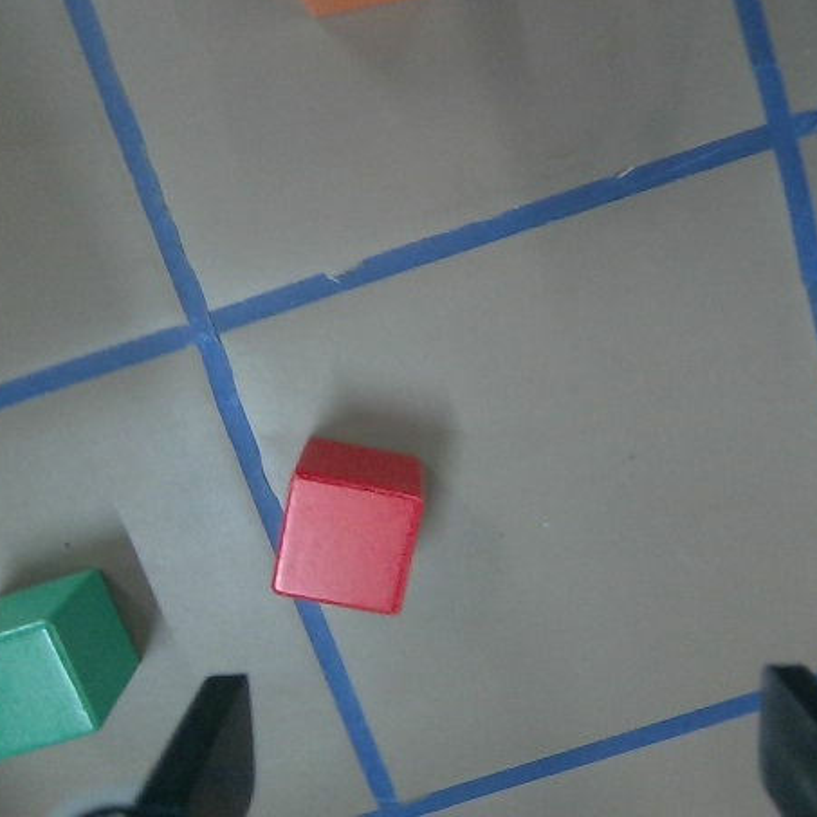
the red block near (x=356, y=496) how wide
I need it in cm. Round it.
Approx. 5 centimeters.

